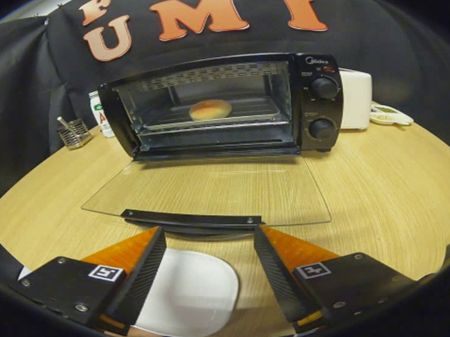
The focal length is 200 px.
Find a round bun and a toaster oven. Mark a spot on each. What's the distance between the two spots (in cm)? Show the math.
Round bun: at (213, 109), depth ~ 31.2 cm
Toaster oven: at (281, 87), depth ~ 26.9 cm
Offset in the image plane ~ 10.6 cm
Depth offset = 31.2 - 26.9 = 4.3 cm
Straight-line distance = sqrt(offset in the image plane**2 + depth offset**2) = sqrt(10.6**2 + 4.3**2) = 11.4 cm
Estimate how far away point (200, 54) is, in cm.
74.8
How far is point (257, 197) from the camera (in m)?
0.243
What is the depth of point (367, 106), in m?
0.298
